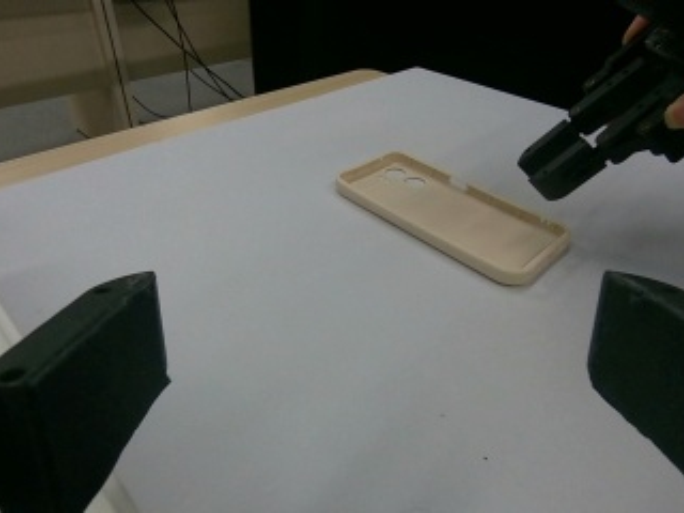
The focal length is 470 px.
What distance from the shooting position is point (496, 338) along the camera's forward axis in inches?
10.19

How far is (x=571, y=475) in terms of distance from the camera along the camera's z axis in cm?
19.7

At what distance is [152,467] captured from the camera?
18.9 cm

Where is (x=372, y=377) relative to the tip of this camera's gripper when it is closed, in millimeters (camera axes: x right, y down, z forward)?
(7, 53, 119)

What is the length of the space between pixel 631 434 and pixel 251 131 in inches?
15.62

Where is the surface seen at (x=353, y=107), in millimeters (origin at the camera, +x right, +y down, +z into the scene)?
(13, -170, 530)

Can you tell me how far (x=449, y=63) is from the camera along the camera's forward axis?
1.140 m

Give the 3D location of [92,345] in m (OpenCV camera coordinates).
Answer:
(-0.038, 0.013, 0.070)

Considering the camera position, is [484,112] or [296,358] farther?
[484,112]

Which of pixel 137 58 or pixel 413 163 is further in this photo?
pixel 137 58

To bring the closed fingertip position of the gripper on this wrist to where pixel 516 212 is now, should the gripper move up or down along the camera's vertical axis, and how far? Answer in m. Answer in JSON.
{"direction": "up", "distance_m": 0.041}

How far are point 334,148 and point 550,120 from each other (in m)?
0.276

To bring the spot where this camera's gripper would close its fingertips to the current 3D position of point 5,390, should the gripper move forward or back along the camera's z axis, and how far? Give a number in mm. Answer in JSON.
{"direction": "back", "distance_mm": 56}

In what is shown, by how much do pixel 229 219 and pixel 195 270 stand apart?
62 mm

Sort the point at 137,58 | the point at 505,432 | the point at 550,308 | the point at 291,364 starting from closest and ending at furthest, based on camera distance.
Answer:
the point at 505,432
the point at 291,364
the point at 550,308
the point at 137,58

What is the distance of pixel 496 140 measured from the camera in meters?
0.479

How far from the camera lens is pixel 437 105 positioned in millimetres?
551

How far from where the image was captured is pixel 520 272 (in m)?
0.295

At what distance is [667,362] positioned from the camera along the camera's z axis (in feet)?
0.239

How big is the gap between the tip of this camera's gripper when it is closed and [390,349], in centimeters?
14.2

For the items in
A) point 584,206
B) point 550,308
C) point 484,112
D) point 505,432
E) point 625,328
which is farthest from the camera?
point 484,112

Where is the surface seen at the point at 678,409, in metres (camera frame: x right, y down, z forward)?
(0.052, 0.024, 0.072)

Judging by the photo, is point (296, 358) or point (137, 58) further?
point (137, 58)

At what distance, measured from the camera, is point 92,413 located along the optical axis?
0.231 ft

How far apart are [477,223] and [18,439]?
0.328 metres

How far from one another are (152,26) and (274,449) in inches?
64.06

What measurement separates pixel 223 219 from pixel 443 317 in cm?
17.3
